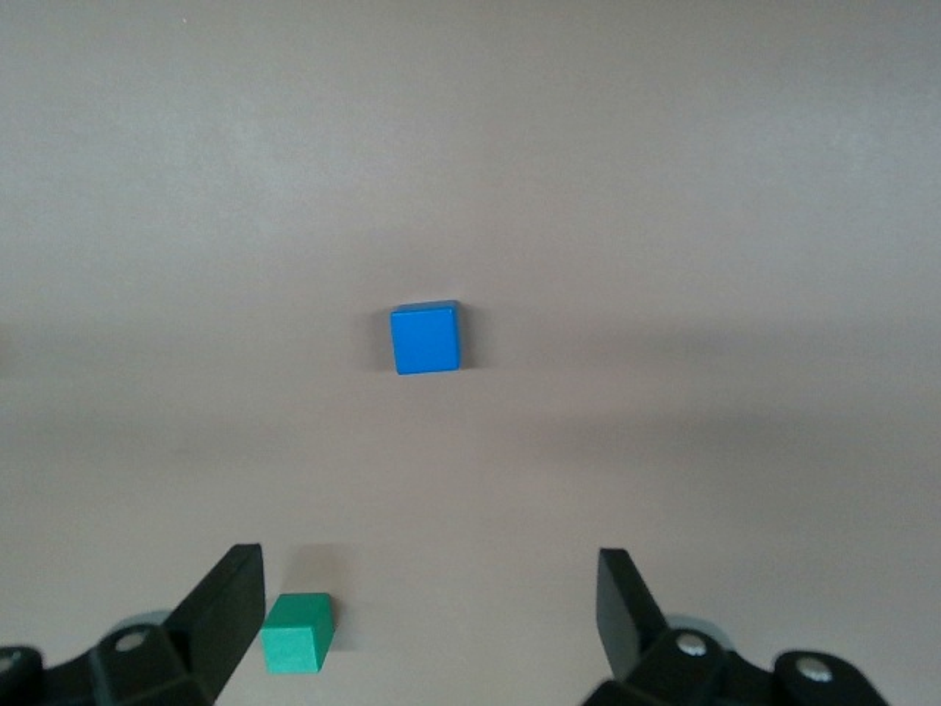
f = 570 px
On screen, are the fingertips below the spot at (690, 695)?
no
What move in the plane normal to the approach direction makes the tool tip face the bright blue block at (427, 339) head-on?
2.3 cm to the left / 4.0 cm up
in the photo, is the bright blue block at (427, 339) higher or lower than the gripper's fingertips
higher
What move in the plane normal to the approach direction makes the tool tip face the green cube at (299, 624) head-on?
14.5 cm to the left / 22.3 cm down
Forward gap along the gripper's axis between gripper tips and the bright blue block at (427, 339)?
28.6 cm
